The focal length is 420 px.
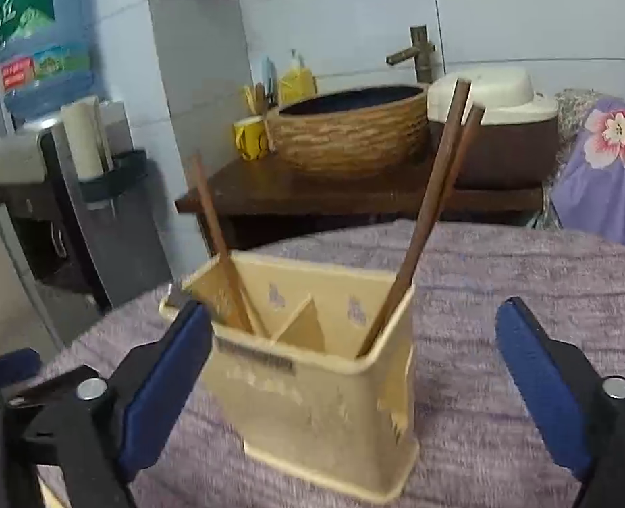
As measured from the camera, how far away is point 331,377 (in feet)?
0.610

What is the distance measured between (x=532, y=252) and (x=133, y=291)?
94.9 centimetres

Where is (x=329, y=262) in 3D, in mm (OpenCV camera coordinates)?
(22, 11, 553)

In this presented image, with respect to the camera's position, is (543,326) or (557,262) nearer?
(543,326)

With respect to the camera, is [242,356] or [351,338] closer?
[242,356]

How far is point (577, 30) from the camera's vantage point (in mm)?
791

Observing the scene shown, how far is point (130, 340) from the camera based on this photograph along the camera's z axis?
1.564 feet

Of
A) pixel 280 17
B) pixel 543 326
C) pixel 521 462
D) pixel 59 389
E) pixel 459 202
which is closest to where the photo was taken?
pixel 59 389

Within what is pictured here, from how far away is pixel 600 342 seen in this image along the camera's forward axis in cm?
30.7

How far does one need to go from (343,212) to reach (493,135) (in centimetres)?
31.2

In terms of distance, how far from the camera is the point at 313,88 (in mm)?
1126

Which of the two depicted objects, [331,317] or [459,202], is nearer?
[331,317]

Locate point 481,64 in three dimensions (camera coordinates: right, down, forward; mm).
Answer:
(442, -490, 943)

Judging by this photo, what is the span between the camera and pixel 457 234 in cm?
54.4

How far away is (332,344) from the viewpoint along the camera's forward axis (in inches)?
10.64

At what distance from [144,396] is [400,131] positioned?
750mm

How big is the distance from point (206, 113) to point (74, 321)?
677 millimetres

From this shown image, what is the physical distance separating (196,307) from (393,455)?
0.186 m

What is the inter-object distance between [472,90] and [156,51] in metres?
0.704

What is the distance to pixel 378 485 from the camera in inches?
9.55

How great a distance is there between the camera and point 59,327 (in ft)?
3.539

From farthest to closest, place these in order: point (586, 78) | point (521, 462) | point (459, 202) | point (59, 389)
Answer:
point (586, 78), point (459, 202), point (521, 462), point (59, 389)

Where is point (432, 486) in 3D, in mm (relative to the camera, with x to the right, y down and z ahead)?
(78, 168, 253)
